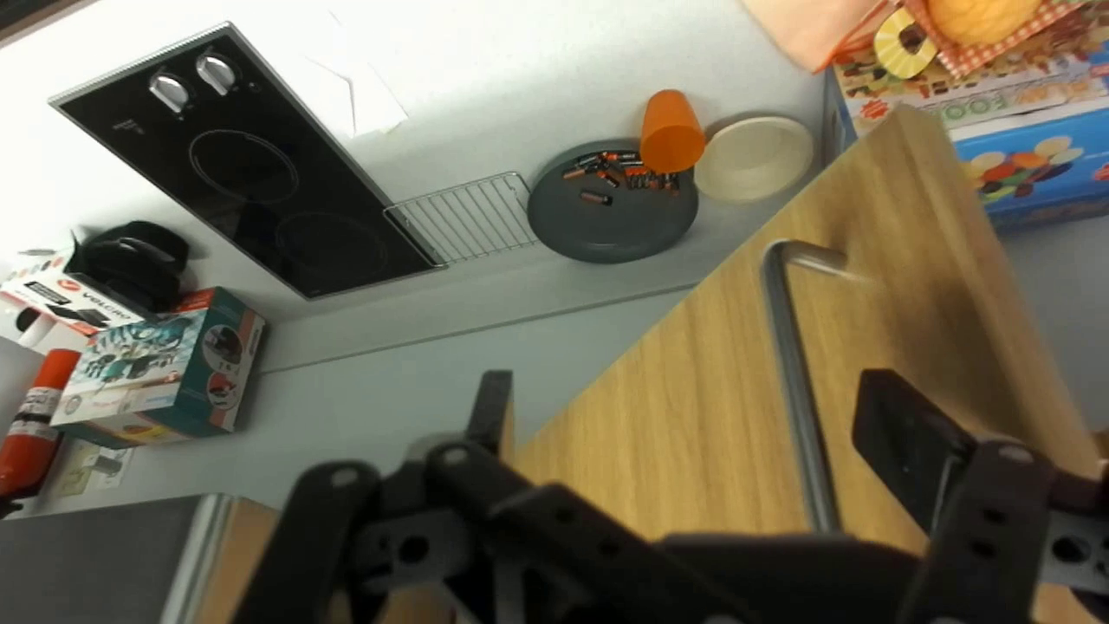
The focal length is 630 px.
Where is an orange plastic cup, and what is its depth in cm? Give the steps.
Location: (671, 131)
Edges: (673, 89), (673, 172)
Apparent span = 172 - 89 = 83 px
True span ≈ 10.2 cm
Distance = focal length * true span / apparent span = 630 * 10.2 / 83 = 77.4 cm
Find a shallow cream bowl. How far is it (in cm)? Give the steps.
Location: (755, 160)
Edges: (694, 179), (814, 139)
Apparent span = sqrt((814 - 694)^2 + (179 - 139)^2) = 126 px
True span ≈ 16.1 cm
Distance = focal length * true span / apparent span = 630 * 16.1 / 126 = 80.5 cm
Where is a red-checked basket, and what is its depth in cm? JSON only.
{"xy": [963, 60], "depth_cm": 64.7}
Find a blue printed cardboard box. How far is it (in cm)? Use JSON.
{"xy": [1040, 165], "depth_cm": 65.8}
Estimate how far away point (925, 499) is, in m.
0.130
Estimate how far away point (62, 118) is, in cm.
84.6
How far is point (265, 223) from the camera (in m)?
1.014
